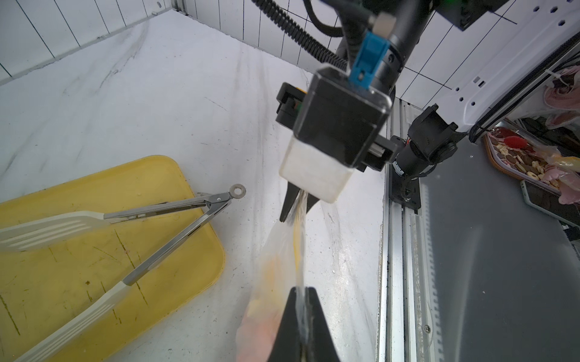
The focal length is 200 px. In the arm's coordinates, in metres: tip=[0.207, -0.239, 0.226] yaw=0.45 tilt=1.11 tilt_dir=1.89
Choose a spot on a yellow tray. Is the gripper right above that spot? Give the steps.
Yellow tray: pixel (73, 284)
Where the gripper would land: (259, 323)
Offset right in the picture ≈ -0.213 m
Offset up in the picture ≈ 0.032 m
Picture right, in the arm's axes = (cos(yaw), sin(yaw)) = (cos(0.45), sin(0.45)) = (0.900, 0.435)
Picture up, in the arm's axes = (-sin(yaw), cos(yaw)) = (-0.435, 0.900)
Move = offset right × picture right + offset up × picture up = -0.213 × (0.900, 0.435) + 0.032 × (-0.435, 0.900) = (-0.206, -0.064) m
New position = tip + move = (0.207, -0.239) + (-0.206, -0.064) = (0.001, -0.303) m
Distance to move = √((-0.206)² + (-0.064)²) = 0.216 m
Lined up (within 0.02 m)? 0.216 ≥ 0.02, so no
